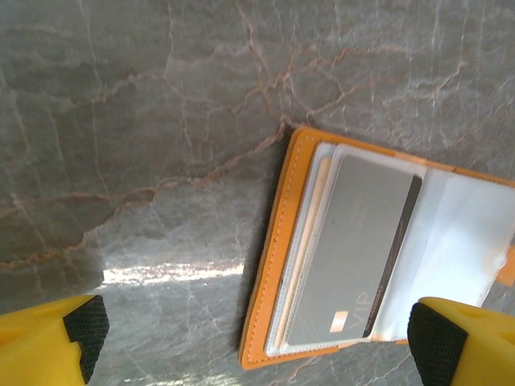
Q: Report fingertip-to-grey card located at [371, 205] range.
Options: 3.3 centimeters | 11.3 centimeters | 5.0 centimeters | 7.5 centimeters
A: 7.5 centimeters
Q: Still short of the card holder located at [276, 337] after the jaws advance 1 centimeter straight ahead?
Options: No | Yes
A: Yes
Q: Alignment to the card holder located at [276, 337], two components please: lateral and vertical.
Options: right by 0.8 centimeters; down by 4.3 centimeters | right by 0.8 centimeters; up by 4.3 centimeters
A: right by 0.8 centimeters; down by 4.3 centimeters
